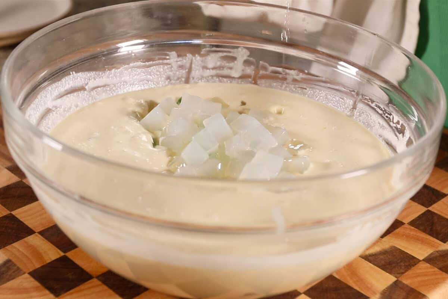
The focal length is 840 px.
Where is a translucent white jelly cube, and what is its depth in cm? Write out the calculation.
Location: (259, 139)
Opposite edges: (243, 133), (277, 144)
Size in the image = sqrt((277 - 243)^2 + (144 - 133)^2) = 36 px
Actual size ≈ 2.0 cm
Depth = focal length * actual size / size in the image = 840 * 2.0 / 36 = 46.7 cm
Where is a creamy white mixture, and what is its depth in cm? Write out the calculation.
Location: (282, 110)
Opposite edges: (58, 123), (378, 139)
Size in the image = sqrt((378 - 58)^2 + (139 - 123)^2) = 320 px
Actual size ≈ 19.5 cm
Depth = focal length * actual size / size in the image = 840 * 19.5 / 320 = 51.2 cm
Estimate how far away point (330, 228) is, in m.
0.39
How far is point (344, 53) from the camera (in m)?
0.55
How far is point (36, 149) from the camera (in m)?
0.40
